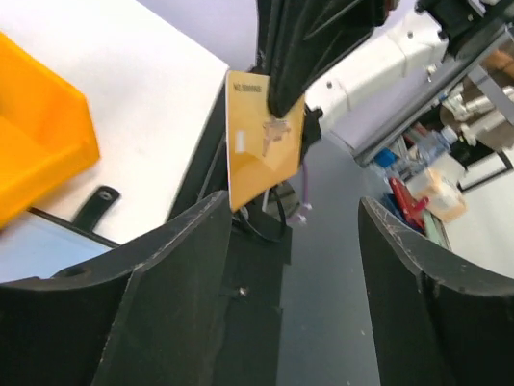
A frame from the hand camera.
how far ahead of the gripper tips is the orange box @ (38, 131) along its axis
About 161 millimeters, forward only.
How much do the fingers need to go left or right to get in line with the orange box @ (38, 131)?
Around 252 millimeters to the left.
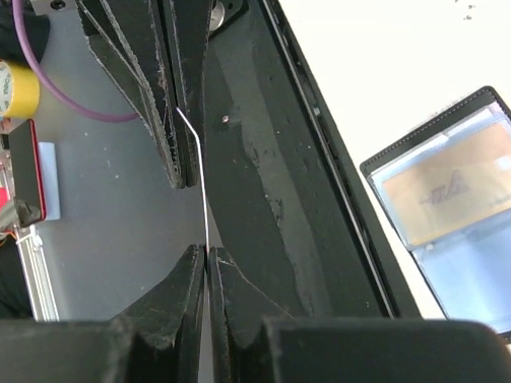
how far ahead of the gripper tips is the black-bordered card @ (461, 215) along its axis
About 90 millimeters, forward only.
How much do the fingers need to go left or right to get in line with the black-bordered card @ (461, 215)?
Around 175 millimeters to the right.
